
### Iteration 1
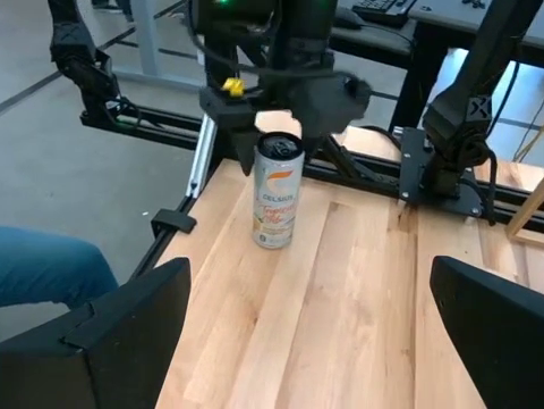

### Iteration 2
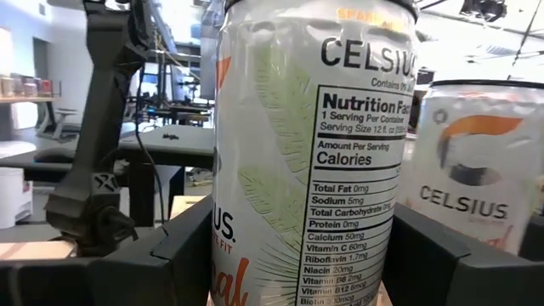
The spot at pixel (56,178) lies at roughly seventy-eight centimetres from the camera.
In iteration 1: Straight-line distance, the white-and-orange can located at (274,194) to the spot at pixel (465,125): twenty-eight centimetres.
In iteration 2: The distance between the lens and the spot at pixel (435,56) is four hundred forty-two centimetres.
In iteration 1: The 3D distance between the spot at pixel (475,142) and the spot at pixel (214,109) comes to thirty-seven centimetres.
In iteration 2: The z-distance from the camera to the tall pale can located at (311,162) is six centimetres.
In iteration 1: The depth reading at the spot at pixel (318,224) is fifty-five centimetres.
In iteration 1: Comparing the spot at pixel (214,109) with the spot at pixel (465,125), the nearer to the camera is the spot at pixel (214,109).
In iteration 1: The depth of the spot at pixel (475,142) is fifty centimetres.
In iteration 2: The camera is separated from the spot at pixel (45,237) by one hundred ninety-nine centimetres.
